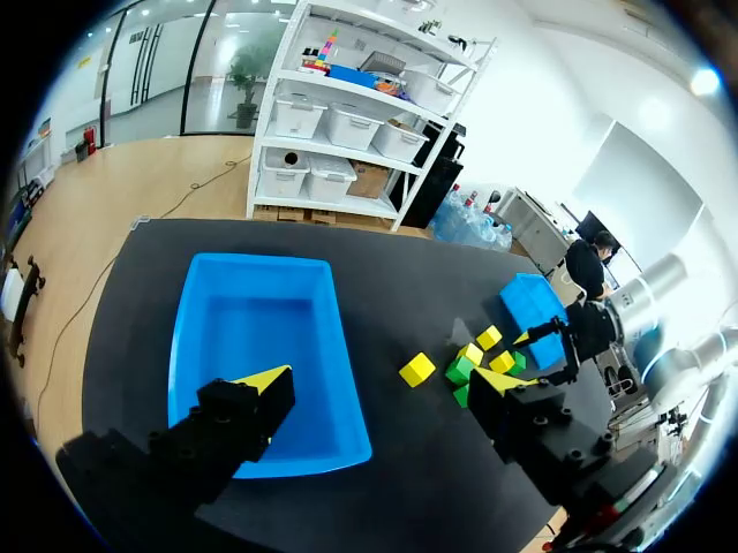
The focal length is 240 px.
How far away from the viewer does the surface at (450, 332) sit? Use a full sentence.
From the lens, the surface at (450, 332) is about 40.0 cm away.
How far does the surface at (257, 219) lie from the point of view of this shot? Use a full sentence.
In camera coordinates, the surface at (257, 219) has a depth of 138.5 cm.
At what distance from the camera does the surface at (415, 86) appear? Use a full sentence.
The estimated depth of the surface at (415, 86) from the camera is 112.3 cm.
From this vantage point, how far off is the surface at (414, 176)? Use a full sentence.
The depth of the surface at (414, 176) is 174.1 cm.
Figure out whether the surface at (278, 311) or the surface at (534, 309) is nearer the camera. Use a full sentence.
In the comparison between the surface at (534, 309) and the surface at (278, 311), the closer to the camera is the surface at (278, 311).
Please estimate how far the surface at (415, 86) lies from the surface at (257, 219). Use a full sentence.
The surface at (415, 86) and the surface at (257, 219) are 130.7 cm apart.
